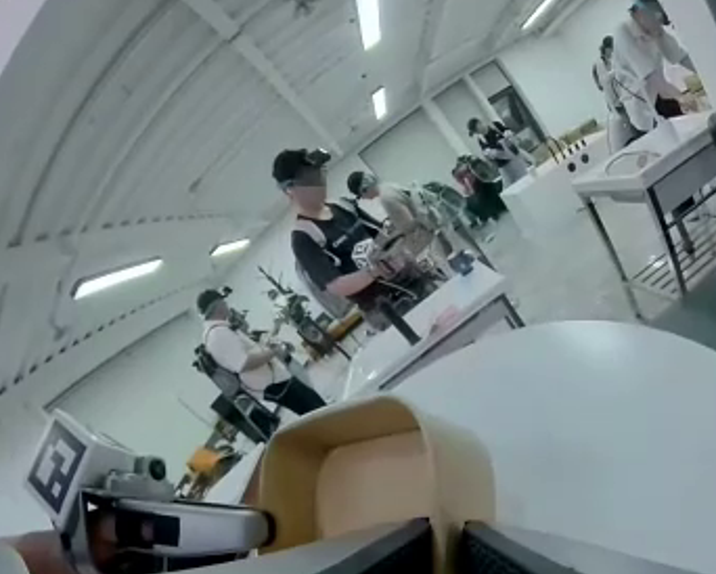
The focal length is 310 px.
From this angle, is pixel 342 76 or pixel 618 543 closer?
pixel 618 543

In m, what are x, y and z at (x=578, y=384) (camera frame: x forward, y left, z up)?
(0.181, -0.155, -0.064)

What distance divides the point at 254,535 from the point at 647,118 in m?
2.508

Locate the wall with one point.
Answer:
[59,172]

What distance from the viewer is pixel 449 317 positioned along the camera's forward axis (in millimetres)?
960

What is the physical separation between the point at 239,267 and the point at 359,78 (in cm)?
336.8

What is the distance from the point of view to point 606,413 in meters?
0.144

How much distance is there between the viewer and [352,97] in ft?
14.427

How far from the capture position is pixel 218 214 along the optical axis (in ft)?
14.916

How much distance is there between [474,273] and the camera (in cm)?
115.4

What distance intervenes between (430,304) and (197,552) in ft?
3.693

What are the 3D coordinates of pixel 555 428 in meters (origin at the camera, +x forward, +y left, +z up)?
(0.166, -0.128, -0.090)

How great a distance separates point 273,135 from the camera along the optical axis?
12.749 ft

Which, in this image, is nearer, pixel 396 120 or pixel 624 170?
pixel 624 170

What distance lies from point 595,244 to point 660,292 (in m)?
1.496

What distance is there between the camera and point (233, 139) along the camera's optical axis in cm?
336.5

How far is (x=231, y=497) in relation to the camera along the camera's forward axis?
50.31 inches

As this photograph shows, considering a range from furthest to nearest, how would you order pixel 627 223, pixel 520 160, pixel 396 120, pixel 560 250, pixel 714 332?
1. pixel 396 120
2. pixel 520 160
3. pixel 560 250
4. pixel 627 223
5. pixel 714 332
